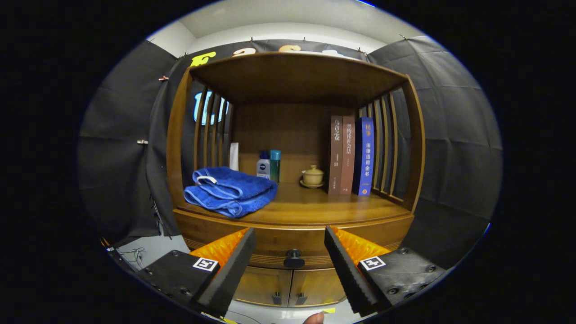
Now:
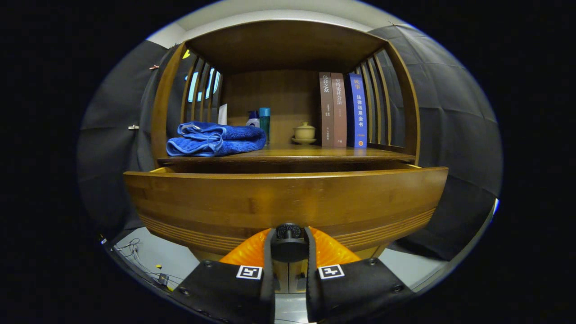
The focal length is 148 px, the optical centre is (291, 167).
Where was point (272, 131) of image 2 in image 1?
[282, 170]
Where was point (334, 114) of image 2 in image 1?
[342, 164]
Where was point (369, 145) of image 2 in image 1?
[372, 191]
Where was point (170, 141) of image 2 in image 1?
[187, 190]
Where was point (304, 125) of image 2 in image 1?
[313, 169]
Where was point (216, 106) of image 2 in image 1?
[227, 142]
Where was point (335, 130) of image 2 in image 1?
[342, 179]
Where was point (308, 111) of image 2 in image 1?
[317, 152]
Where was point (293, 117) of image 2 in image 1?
[302, 157]
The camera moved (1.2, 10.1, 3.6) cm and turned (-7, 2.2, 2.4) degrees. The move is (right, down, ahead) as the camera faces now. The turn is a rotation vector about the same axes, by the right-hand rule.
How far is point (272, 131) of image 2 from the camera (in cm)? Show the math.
Same point in image 1: (282, 170)
Lens distortion: too large to triangulate
Depth by eye: about 55.0 cm
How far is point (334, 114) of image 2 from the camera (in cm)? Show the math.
Same point in image 1: (342, 164)
Lens distortion: too large to triangulate
Depth by eye: about 37.4 cm
